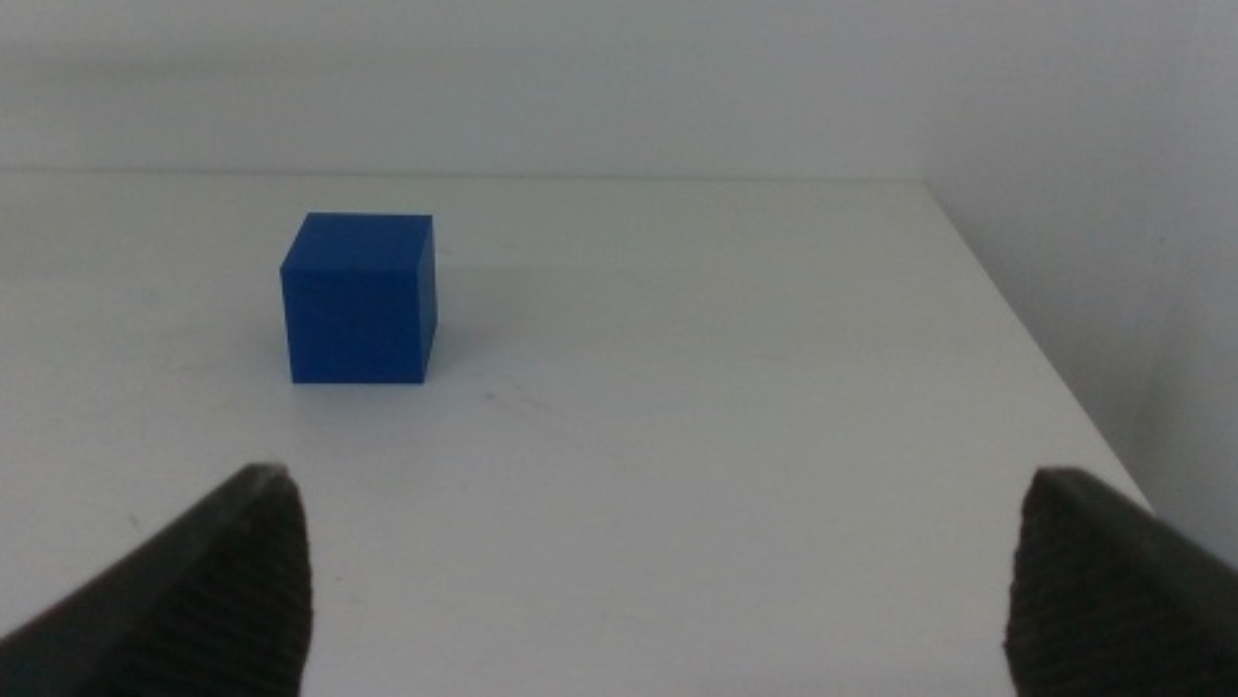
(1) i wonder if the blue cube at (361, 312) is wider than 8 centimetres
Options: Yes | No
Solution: No
